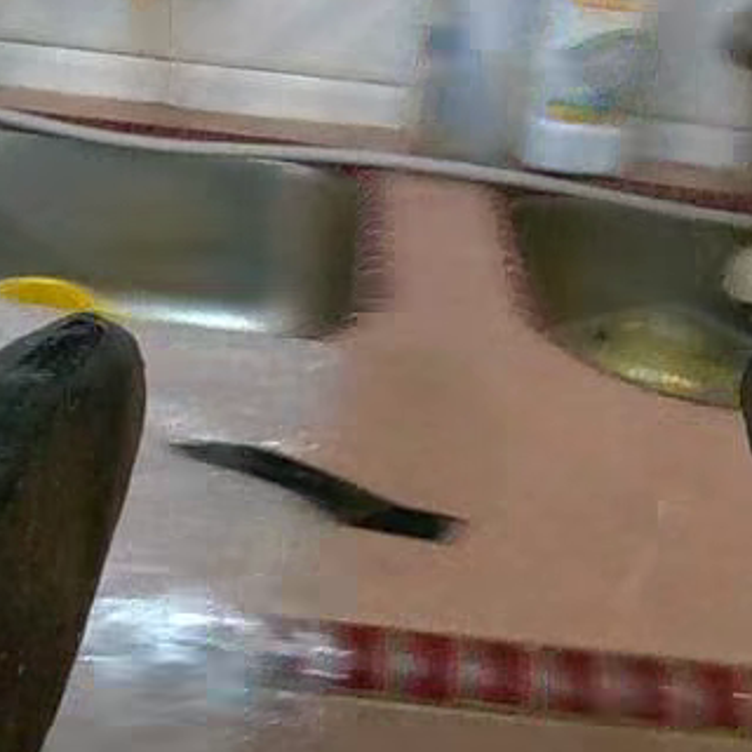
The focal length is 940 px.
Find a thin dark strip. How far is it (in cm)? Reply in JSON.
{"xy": [311, 485], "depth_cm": 30.1}
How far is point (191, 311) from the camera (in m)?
0.73
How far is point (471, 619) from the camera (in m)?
0.27
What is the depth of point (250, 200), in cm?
69.2
